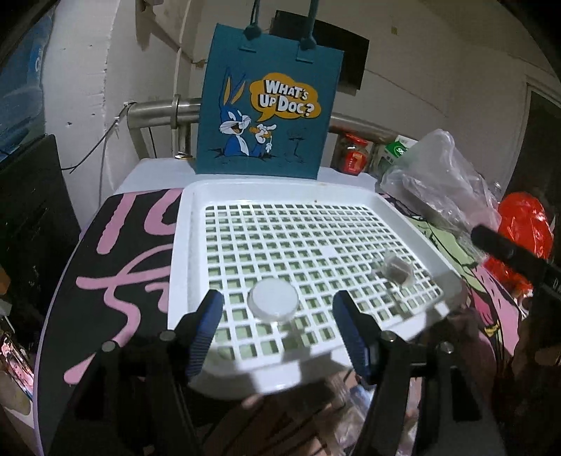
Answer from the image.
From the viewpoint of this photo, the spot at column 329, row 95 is 357mm away.
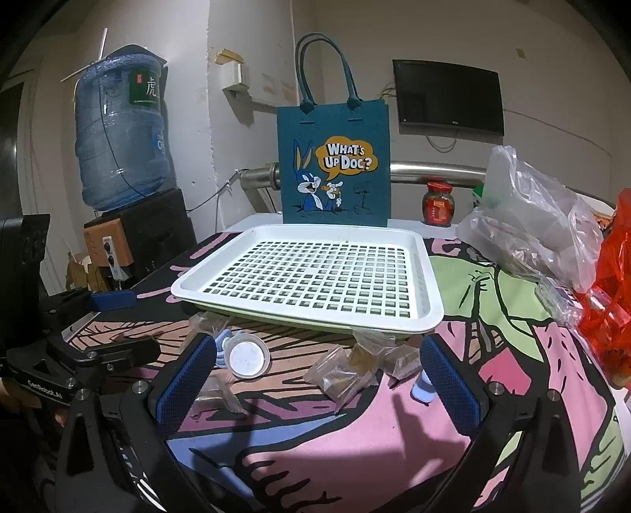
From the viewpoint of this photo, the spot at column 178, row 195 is 551mm away.
